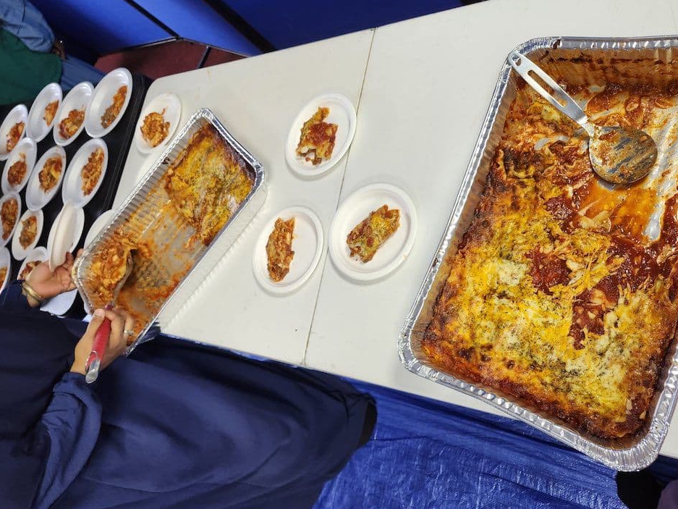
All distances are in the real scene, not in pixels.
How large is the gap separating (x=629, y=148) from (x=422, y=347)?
2.28 feet

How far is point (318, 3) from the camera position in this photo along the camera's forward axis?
264cm

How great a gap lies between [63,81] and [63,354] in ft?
8.67

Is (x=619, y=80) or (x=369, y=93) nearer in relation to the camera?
(x=619, y=80)

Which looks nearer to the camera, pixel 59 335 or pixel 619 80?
pixel 619 80

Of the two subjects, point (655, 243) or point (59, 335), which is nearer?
point (655, 243)

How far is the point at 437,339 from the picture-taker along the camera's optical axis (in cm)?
128

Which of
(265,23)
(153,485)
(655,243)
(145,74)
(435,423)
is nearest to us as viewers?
(655,243)

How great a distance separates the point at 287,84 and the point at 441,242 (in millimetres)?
1046

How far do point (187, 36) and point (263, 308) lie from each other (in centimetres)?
281

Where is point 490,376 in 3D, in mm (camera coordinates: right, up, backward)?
(382, -307, -1215)

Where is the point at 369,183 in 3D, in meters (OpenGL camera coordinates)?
(0.10, 0.24, -1.60)

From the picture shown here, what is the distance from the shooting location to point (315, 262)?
161 centimetres

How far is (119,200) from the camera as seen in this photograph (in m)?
2.31

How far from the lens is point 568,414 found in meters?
1.12

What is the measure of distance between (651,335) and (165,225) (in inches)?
66.5

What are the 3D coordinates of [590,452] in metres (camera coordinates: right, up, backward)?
(0.53, -0.42, -1.02)

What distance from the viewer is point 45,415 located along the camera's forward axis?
1270 mm

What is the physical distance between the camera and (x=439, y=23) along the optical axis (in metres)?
1.59

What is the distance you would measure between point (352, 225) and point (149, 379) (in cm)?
81

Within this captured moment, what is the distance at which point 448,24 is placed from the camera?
5.14 feet

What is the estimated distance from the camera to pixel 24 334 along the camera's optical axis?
1.40 metres

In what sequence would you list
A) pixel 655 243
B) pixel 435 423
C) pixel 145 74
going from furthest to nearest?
1. pixel 145 74
2. pixel 435 423
3. pixel 655 243
